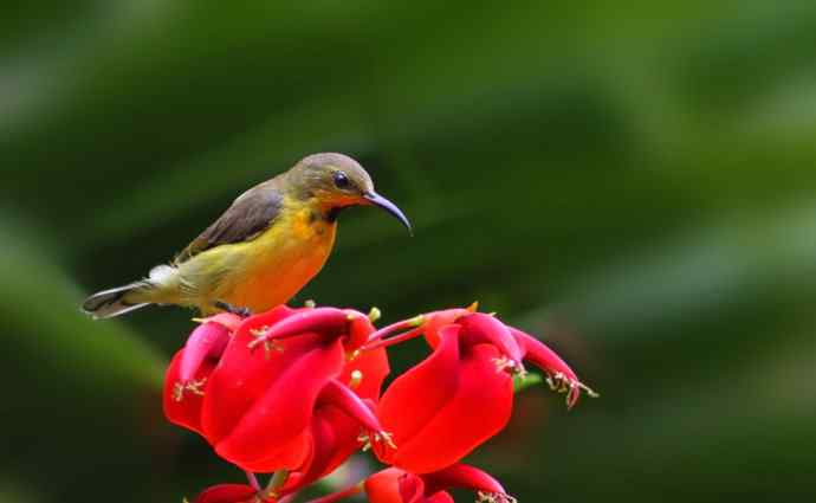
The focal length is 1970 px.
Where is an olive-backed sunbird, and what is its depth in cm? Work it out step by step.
Location: (256, 243)
Opposite edges: (95, 316), (369, 181)
Apparent size = √((369 - 95)² + (316 - 181)²) = 305 px
Physical size ≈ 10.8 cm
Distance from the camera = focal length × physical size / apparent size = 1970 × 10.8 / 305 = 69.8 cm
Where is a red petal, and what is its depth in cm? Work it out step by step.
Location: (459, 414)
Opposite edges: (409, 470), (500, 355)
Apparent size = √((500 - 409)² + (470 - 355)²) = 147 px
Physical size ≈ 3.8 cm
Distance from the camera = focal length × physical size / apparent size = 1970 × 3.8 / 147 = 50.9 cm
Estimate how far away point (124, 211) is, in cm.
69.9
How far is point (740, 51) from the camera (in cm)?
76.2
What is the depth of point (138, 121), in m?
0.70
